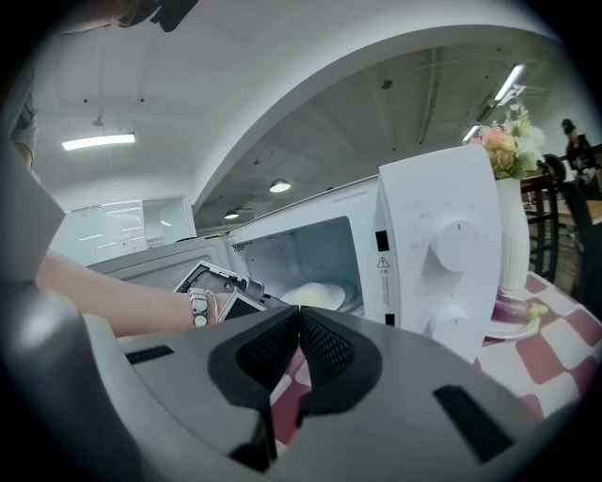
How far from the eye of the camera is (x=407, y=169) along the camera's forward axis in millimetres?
90

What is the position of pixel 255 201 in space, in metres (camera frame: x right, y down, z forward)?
(-1.820, -1.421, 5.126)

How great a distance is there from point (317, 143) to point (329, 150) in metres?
0.518

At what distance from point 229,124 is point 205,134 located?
0.980 metres

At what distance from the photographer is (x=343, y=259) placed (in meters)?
0.432

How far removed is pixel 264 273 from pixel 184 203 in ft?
11.067

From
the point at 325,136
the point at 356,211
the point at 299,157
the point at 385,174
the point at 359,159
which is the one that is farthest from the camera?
the point at 359,159

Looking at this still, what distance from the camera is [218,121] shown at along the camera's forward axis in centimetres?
154.6

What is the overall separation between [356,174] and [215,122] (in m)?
4.278

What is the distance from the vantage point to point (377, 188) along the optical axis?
133 millimetres

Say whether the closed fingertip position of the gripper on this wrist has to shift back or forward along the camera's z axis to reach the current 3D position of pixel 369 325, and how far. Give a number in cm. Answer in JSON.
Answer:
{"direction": "back", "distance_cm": 3.5}

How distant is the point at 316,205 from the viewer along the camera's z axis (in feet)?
0.580

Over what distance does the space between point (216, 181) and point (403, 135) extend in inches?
188.75

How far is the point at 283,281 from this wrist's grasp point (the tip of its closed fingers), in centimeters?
36.2

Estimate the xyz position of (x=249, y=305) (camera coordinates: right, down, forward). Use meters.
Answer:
(-0.053, 0.065, 0.127)

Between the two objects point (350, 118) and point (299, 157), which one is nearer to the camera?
point (350, 118)

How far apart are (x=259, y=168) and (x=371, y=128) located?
309.1 cm

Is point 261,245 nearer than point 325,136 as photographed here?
Yes

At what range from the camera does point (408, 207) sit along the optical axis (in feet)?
0.316

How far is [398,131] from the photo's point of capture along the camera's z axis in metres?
2.803

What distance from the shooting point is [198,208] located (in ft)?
9.430

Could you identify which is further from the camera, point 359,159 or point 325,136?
point 359,159

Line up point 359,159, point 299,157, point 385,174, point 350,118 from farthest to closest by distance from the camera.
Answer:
point 359,159 > point 299,157 > point 350,118 > point 385,174

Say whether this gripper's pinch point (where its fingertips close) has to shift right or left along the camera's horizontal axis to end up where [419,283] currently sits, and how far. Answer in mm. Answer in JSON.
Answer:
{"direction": "right", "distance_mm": 108}

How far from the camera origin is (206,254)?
27.2 centimetres

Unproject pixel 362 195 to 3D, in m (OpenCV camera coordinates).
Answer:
(0.065, -0.048, 0.143)

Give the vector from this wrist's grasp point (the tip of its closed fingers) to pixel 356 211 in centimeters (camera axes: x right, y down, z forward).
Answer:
(6.6, -8.4, 4.4)
